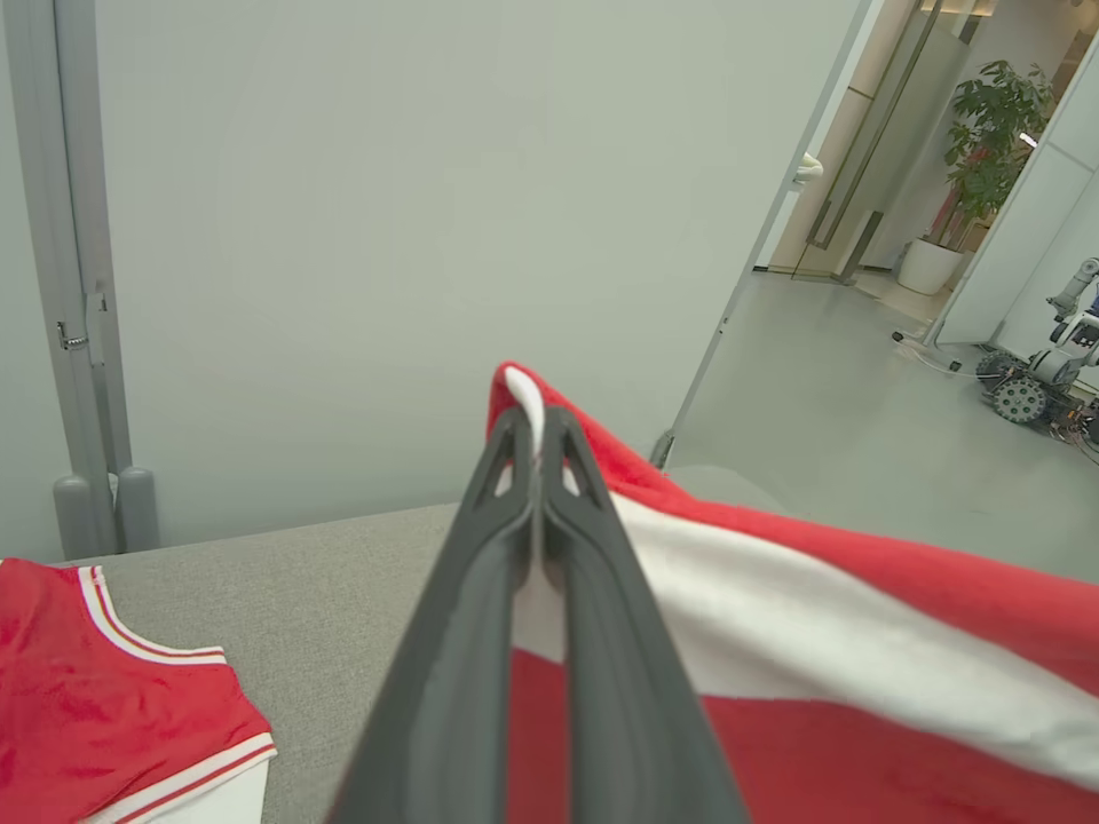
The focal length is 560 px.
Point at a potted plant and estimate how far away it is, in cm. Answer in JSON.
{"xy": [1003, 101], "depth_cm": 322.4}
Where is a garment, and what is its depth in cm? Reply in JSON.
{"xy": [0, 711], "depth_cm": 30.6}
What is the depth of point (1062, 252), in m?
2.625
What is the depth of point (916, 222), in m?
3.635
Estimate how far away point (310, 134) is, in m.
0.578
